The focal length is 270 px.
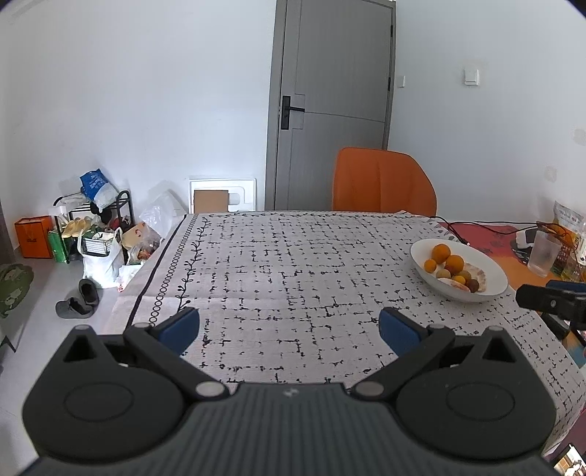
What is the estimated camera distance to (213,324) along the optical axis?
12.50 inches

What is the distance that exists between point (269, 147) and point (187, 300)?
5.130 feet

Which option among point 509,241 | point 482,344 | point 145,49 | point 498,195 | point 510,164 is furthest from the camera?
point 145,49

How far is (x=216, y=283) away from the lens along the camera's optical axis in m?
0.394

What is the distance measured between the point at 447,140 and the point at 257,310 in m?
1.374

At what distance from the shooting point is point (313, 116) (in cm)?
168.4

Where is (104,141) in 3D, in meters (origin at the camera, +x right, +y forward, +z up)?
(-1.316, 1.501, 0.730)

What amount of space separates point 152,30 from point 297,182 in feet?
5.062

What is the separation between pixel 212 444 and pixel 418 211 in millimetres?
1094

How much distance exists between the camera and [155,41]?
1260mm

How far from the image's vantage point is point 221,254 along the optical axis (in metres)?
0.481

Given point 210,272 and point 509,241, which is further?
point 509,241

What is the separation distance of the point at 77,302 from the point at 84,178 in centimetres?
80.7

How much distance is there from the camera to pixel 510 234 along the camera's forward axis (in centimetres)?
70.8

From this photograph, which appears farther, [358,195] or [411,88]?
[411,88]

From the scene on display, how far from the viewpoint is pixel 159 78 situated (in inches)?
55.06

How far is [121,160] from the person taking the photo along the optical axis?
1.592m

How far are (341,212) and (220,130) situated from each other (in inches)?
50.78

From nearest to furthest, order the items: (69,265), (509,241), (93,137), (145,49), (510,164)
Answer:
1. (509,241)
2. (510,164)
3. (145,49)
4. (93,137)
5. (69,265)

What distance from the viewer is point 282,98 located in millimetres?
1600

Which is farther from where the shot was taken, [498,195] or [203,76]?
[203,76]

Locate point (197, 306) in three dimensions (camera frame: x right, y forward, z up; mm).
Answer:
(-126, 347, -83)

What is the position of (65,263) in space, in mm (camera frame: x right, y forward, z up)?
(-1796, 1613, -152)
